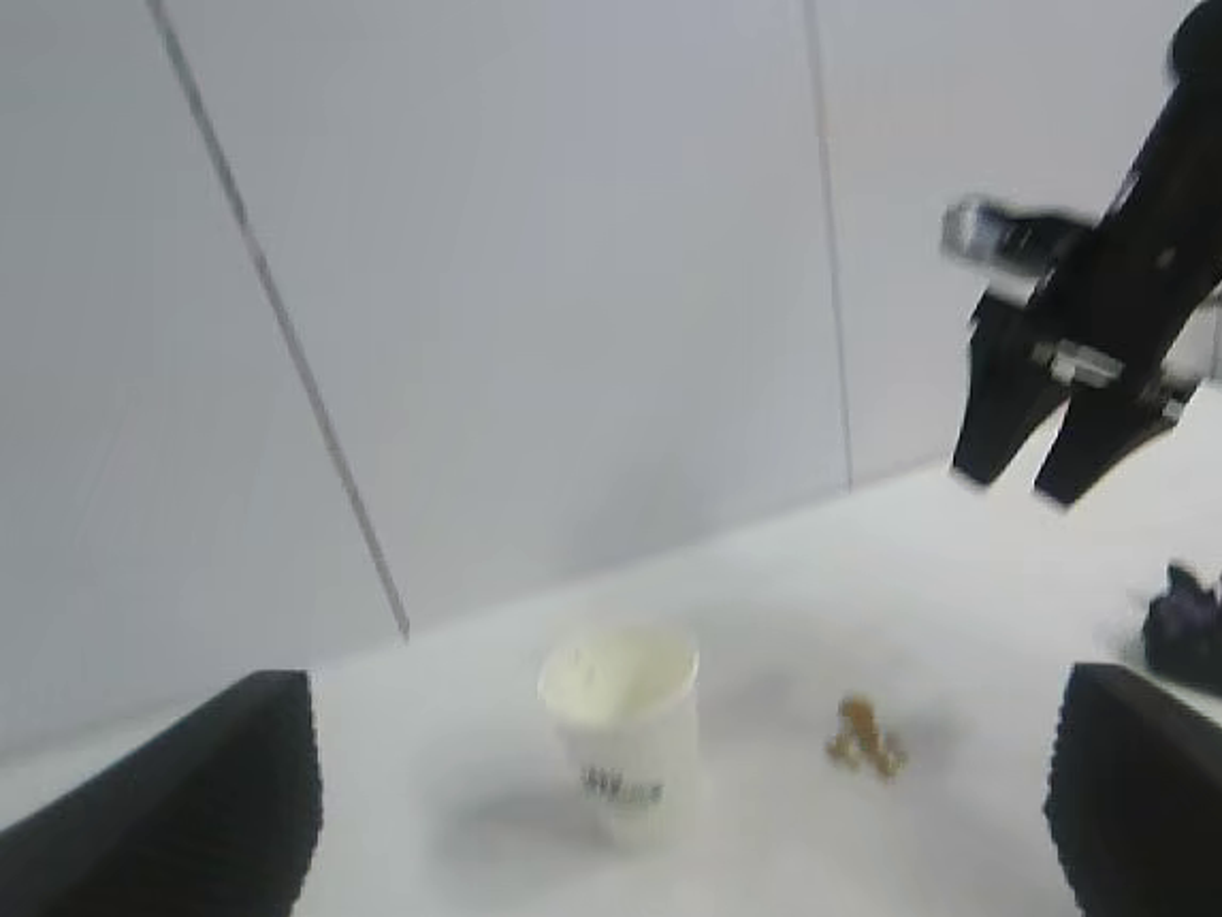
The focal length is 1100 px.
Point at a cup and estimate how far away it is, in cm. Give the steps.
Pixel: (619, 687)
Edges: (619, 628), (619, 843)
Span in the image = 843 - 628 = 215 px
Real span: about 11.4 cm
Distance = focal length * real span / span in the image = 1100 * 11.4 / 215 = 58.3 cm
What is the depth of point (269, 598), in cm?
74.1
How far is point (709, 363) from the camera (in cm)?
79.2
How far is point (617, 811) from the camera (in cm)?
57.4
